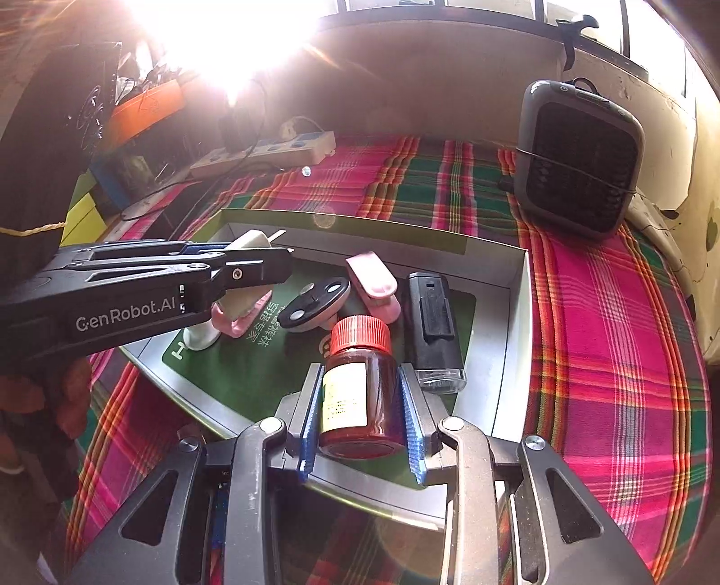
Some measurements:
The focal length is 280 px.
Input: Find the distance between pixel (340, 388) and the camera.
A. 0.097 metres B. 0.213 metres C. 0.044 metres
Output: A
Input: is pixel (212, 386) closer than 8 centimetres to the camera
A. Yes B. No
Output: B
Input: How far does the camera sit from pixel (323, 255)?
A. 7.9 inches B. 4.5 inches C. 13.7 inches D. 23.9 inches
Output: A
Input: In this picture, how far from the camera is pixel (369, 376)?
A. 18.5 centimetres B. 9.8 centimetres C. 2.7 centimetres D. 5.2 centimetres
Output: B
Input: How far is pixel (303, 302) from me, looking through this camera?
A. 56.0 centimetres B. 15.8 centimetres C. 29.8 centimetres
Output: B
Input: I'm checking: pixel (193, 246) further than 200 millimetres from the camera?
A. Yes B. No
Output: B
